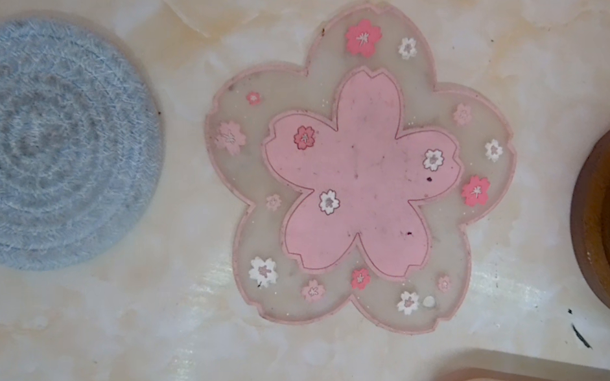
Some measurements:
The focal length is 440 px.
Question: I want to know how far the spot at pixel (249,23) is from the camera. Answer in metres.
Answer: 0.225

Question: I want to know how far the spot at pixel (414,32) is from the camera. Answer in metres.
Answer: 0.223

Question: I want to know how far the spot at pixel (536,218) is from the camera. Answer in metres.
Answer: 0.218

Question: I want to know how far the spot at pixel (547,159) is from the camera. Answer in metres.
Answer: 0.220

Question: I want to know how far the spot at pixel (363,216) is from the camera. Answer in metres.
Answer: 0.217

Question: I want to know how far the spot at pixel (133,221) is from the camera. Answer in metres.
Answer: 0.214

